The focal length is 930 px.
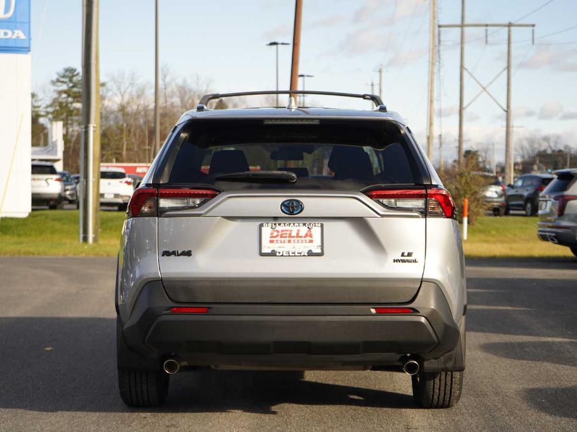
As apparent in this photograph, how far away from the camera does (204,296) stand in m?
4.81

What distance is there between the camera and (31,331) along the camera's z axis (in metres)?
8.78

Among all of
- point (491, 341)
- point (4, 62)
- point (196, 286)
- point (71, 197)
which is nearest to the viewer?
point (196, 286)

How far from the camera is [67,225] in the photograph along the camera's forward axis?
26.0 metres

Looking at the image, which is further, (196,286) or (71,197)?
(71,197)

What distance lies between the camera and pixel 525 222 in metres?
30.4

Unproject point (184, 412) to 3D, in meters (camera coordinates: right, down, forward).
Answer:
(-0.62, 1.18, 5.60)

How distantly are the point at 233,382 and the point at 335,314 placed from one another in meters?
2.03

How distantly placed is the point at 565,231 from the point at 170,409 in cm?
1266

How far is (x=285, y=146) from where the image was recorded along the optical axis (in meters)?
5.36

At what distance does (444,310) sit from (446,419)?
880mm

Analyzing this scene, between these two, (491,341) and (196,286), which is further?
(491,341)

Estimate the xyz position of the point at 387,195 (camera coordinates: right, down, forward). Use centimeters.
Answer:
(52, -11, 487)

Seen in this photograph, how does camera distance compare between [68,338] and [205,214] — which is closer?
[205,214]

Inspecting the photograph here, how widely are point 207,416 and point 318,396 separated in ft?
2.95

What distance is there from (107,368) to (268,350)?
2.52 m

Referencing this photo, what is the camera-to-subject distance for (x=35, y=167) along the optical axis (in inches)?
1367

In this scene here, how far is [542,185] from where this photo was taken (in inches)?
1392

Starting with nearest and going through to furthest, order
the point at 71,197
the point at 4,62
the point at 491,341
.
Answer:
the point at 491,341, the point at 4,62, the point at 71,197

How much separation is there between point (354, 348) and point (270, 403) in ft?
4.04

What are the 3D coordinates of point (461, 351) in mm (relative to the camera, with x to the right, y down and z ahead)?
(963, 755, 5172)

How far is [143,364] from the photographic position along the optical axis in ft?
16.9

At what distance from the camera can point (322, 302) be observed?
4792 millimetres
